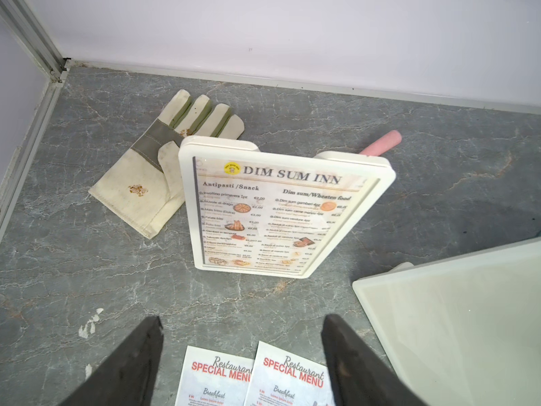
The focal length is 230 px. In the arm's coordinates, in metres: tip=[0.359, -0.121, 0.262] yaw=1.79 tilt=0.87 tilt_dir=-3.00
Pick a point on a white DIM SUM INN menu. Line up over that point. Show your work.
White DIM SUM INN menu: at (275, 217)
Spot straight below the gripper: (221, 310)
Error right in the picture ~ 0.049 m
Error up in the picture ~ 0.082 m
Picture right, in the arm's axes = (cos(yaw), sin(yaw)) = (cos(1.79), sin(1.79)) = (-0.217, 0.976)
Picture up, in the arm's axes = (-sin(yaw), cos(yaw)) = (-0.976, -0.217)
Move = error right * picture right + error up * picture up = 0.049 * (-0.217, 0.976) + 0.082 * (-0.976, -0.217) = (-0.091, 0.030) m
New position = tip + move = (0.359, -0.121) + (-0.091, 0.030) = (0.268, -0.091) m
Length of the move = sqrt((-0.091)**2 + 0.030**2) = 0.096 m
Lined up before moving (within 0.02 m)? 0.096 >= 0.02, so no
